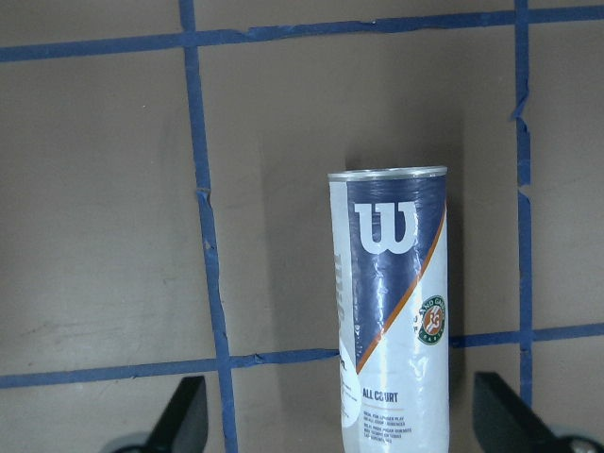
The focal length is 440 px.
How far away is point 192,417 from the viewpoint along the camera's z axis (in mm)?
129

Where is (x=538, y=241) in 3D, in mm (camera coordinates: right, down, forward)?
(177, 14, 334)

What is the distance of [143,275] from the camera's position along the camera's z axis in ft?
1.072

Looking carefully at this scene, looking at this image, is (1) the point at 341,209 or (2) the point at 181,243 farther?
(2) the point at 181,243

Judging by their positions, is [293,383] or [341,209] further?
[293,383]

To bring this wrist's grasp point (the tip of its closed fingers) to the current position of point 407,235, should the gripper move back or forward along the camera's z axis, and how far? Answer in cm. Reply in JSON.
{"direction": "forward", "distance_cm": 9.7}

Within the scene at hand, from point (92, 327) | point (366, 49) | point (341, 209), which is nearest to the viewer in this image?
point (341, 209)

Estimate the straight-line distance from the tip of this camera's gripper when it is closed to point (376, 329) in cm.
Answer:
11.2

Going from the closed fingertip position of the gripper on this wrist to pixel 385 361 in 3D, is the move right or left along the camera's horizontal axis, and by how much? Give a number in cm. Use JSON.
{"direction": "right", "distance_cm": 3.7}

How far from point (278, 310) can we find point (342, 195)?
11.5cm

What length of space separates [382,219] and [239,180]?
0.384ft

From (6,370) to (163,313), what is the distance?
130 millimetres

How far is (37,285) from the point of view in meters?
0.325

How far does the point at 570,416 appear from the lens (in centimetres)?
35.5

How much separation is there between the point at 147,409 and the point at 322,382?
0.138 meters

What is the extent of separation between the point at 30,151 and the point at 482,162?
329 mm

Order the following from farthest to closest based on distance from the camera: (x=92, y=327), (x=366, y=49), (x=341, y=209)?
(x=92, y=327) > (x=366, y=49) > (x=341, y=209)

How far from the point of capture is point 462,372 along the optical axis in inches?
13.65

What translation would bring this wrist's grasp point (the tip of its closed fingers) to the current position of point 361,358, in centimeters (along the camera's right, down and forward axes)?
(2.3, 2.5, 11.5)

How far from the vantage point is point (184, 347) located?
0.335 metres

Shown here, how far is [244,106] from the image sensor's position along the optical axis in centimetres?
31.3

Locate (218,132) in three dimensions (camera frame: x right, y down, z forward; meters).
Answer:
(-0.064, -0.066, 0.315)

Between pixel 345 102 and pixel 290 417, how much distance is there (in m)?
0.247

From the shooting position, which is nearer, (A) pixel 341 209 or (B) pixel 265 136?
(A) pixel 341 209

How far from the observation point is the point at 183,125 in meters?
0.313

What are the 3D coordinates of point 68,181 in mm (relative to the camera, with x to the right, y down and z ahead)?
(-173, -30, 315)

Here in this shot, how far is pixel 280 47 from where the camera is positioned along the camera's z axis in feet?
1.011
